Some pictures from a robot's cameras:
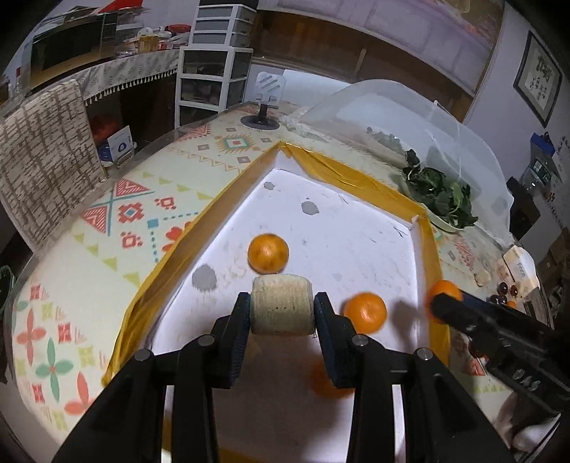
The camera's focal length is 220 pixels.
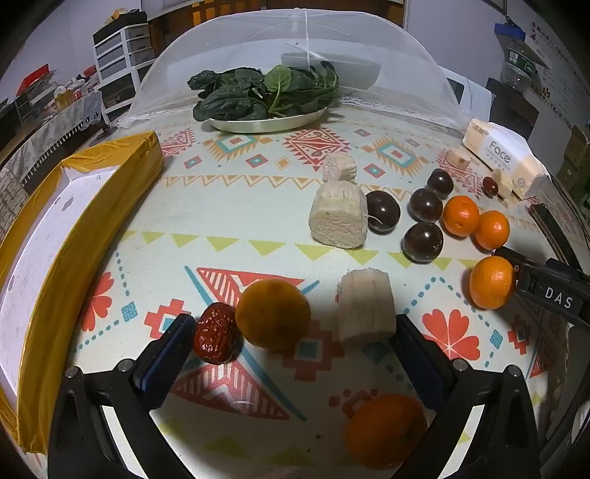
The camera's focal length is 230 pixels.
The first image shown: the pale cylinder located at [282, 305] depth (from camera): 10 cm
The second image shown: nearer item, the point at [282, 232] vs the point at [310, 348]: The point at [310, 348]
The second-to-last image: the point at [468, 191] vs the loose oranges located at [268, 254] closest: The loose oranges located at [268, 254]
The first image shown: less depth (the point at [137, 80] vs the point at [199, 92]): The point at [137, 80]
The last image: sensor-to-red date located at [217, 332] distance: 9 cm
